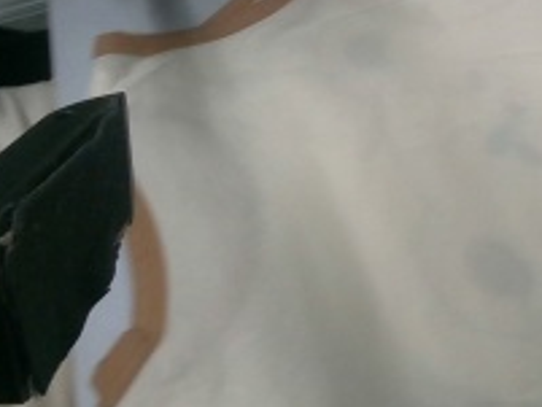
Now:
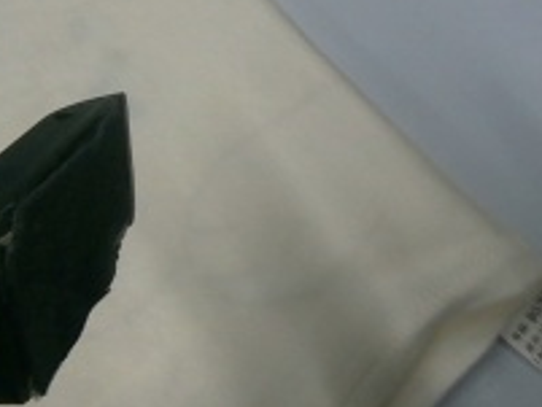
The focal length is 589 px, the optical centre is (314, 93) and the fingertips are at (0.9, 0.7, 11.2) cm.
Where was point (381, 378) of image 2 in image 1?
out of view
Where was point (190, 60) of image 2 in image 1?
out of view
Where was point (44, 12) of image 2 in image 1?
[449, 59]
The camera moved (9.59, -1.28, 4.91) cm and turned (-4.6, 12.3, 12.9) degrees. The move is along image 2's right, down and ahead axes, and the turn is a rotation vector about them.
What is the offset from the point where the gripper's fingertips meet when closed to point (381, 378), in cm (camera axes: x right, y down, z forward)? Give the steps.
Match in image 1: out of view, so can't triangulate
Depth ≈ 14.3 cm
Right of the camera = (x − centre x) × depth / focal length = (381 − 314) × 14.3 / 589 = 1.6 cm
Down from the camera = (y − centre y) × depth / focal length = (378 − 93) × 14.3 / 589 = 6.9 cm
From the fingertips = (right, down, depth) − fingertips = (1.6, 6.9, 14.3) − (0.9, 0.7, 11.2) = (0.7, 6.2, 3.1) cm
Between the fingers? no
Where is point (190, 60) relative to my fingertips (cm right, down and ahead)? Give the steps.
Match in image 1: out of view, so can't triangulate
Depth ≈ 20.0 cm
Right of the camera = (x − centre x) × depth / focal length = (190 − 314) × 20.0 / 589 = -4.2 cm
Down from the camera = (y − centre y) × depth / focal length = (60 − 93) × 20.0 / 589 = -1.1 cm
From the fingertips = (right, down, depth) − fingertips = (-4.2, -1.1, 20.0) − (0.9, 0.7, 11.2) = (-5.1, -1.8, 8.8) cm
Between the fingers? no
